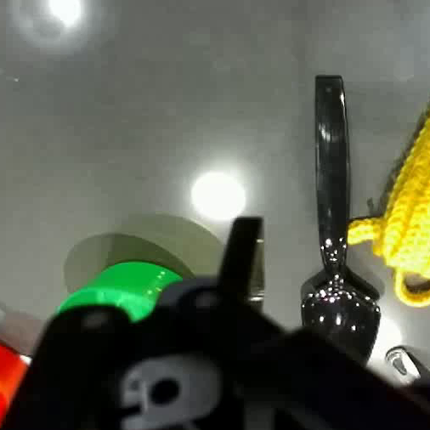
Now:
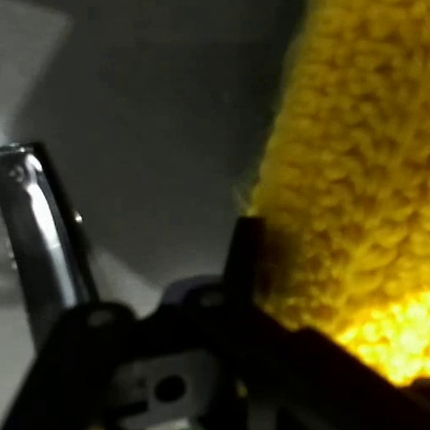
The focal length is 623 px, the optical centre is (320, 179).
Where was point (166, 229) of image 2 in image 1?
[388, 126]
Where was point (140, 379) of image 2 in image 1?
on the gripper
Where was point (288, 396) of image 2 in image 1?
on the gripper
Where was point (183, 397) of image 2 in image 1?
on the gripper
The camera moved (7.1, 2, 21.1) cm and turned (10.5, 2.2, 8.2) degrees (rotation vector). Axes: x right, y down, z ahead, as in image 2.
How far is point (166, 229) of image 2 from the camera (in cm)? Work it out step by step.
Same point in image 1: (388, 126)
Lens distortion: small
With the camera's turn undone = (388, 126) rotated by (-10.5, -2.2, -8.2) degrees = (364, 233)
Shift in x = 364 - 166 = 198 px
Pixels from centre = 364 - 320 = 44 px
Depth = (focal length × move right - pixels from centre × move ahead) / shift = (623 × 7.1 - 44 × 21.1) / 198 = (4423.3 - 928.4) / 198 = 3494.9 / 198 = 17.7 cm
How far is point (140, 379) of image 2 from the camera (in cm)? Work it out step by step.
Same point in image 1: it moves with the camera, so can't triangulate
Depth by eye ≈ 10.8 cm
